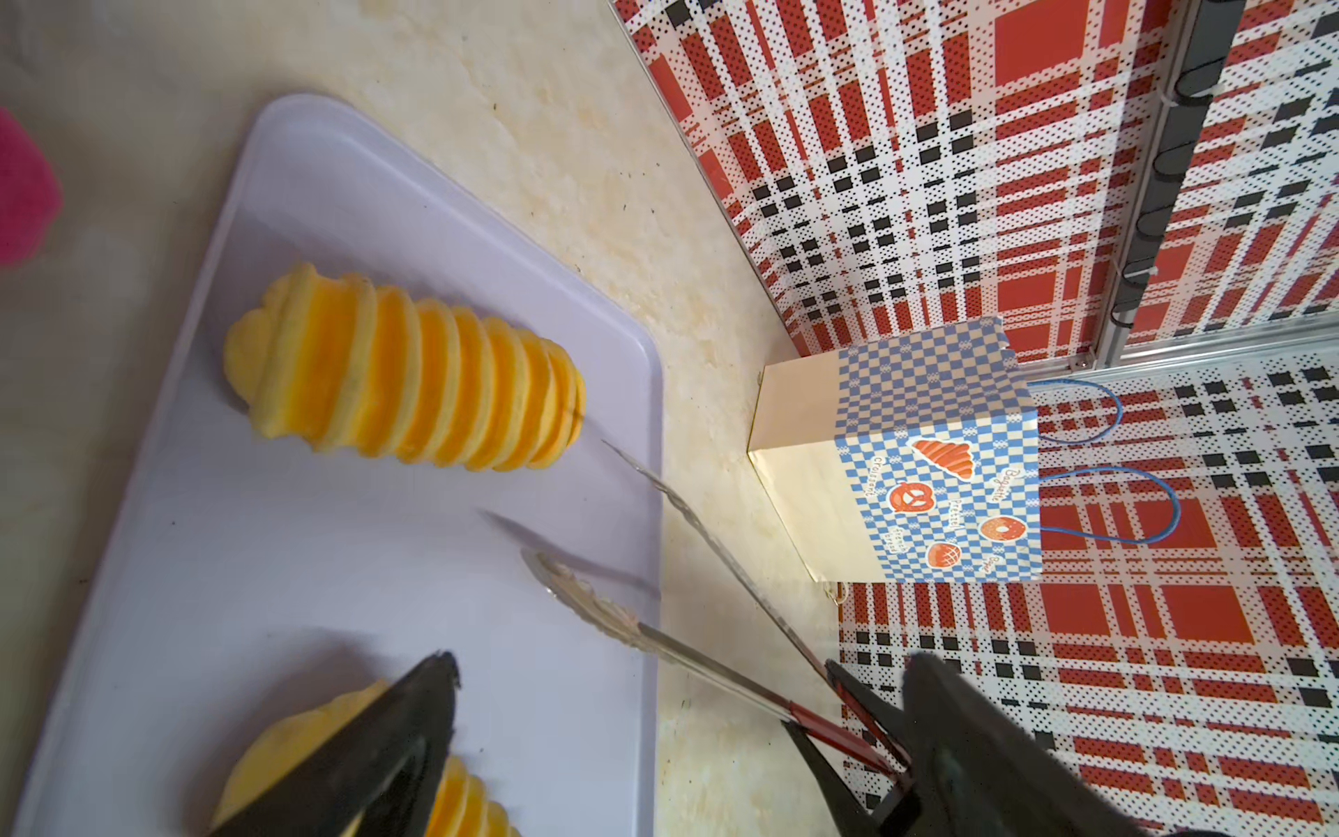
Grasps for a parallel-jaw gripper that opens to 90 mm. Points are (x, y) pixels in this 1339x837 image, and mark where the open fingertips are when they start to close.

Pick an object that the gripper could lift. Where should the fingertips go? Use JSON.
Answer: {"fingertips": [[430, 495], [444, 297]]}

